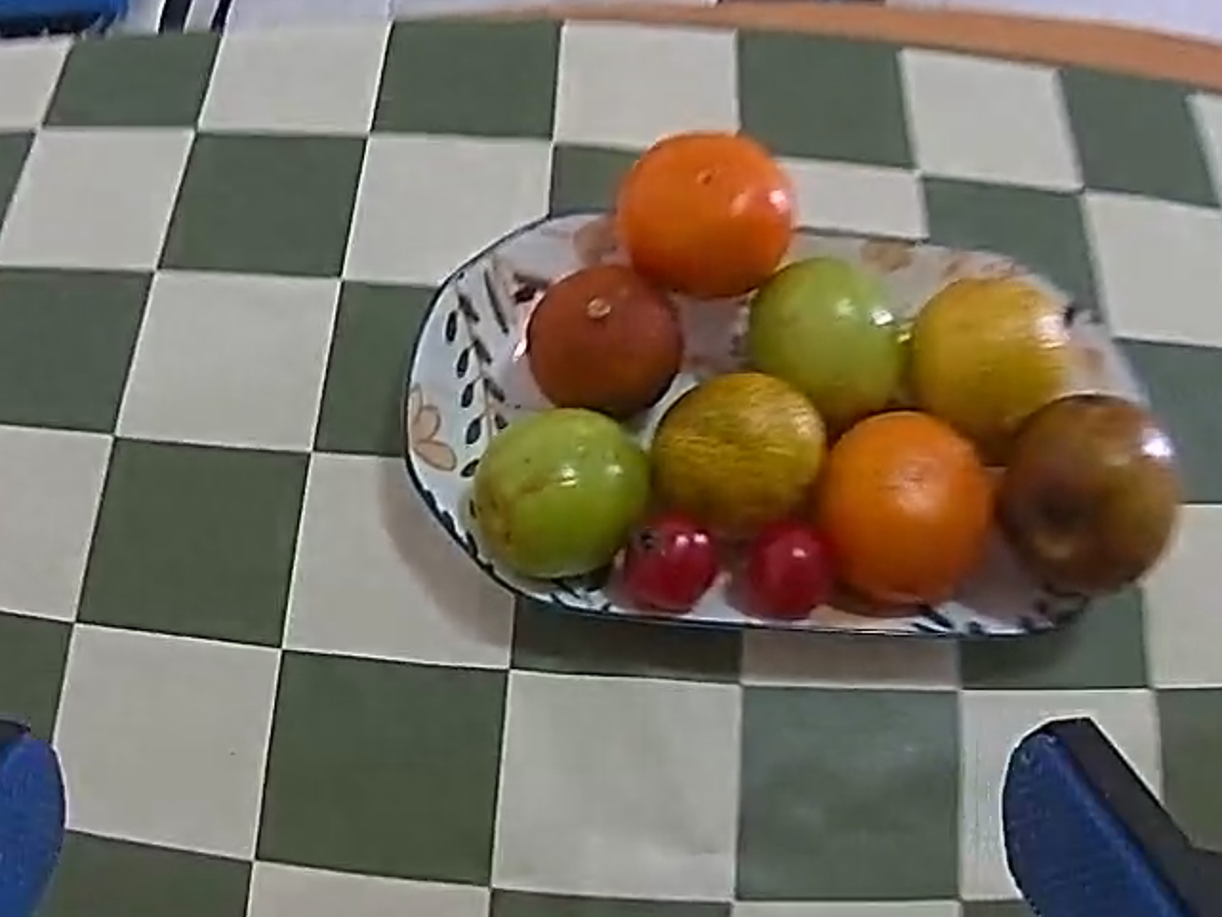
The bright orange located at (x=704, y=216) lies at roughly 39.7 cm from the camera.
The small red tomato located at (x=672, y=559) lies at roughly 36.9 cm from the camera.
The fruit plate lies at roughly 43.4 cm from the camera.
The bright orange located at (x=704, y=216) has a width of 6.3 cm.
